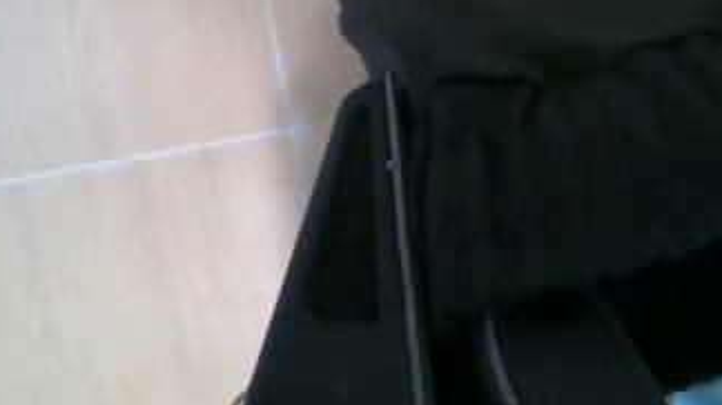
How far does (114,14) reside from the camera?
1.20m

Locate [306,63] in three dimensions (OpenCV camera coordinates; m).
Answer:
(-0.094, -0.235, 1.220)

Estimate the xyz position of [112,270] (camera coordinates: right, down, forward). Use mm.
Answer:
(-439, 118, 1304)

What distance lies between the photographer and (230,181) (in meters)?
1.27

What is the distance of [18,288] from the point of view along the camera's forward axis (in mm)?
1310

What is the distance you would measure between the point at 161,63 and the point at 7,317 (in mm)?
535

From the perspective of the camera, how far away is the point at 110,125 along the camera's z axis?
124.6 centimetres

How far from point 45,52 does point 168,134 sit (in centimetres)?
24.7

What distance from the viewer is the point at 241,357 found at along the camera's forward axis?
133.4cm

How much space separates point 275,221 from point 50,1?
1.742ft

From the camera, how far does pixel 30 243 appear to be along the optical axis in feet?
4.24

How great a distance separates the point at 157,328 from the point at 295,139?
0.42 meters

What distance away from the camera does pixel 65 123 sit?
1.25 m

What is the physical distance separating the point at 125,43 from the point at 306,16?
30.8 centimetres

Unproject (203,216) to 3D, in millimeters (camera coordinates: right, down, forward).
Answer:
(-275, 23, 1283)

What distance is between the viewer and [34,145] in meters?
1.25

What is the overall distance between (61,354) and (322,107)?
2.123 feet

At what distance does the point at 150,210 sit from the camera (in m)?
1.28
